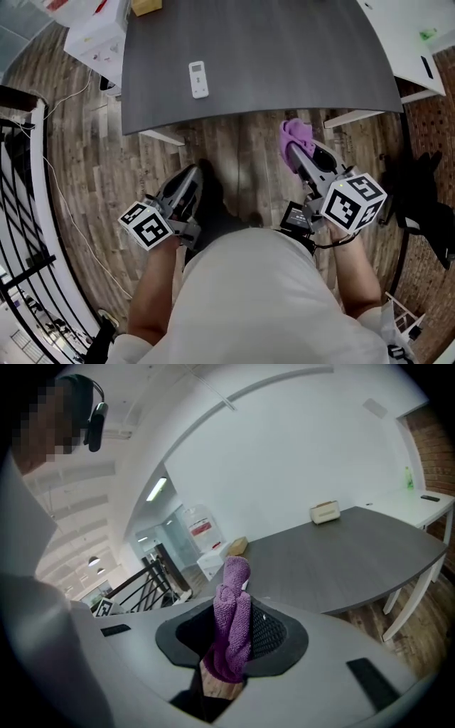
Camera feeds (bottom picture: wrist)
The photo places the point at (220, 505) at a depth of 1.013 meters.
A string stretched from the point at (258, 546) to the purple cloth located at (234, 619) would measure 0.800 meters.
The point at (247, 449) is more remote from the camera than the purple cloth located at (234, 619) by 0.630 meters.
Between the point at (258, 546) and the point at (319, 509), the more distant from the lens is the point at (258, 546).
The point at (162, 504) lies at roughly 3.330 meters from the camera.
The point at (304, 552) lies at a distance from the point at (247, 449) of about 0.890 meters.
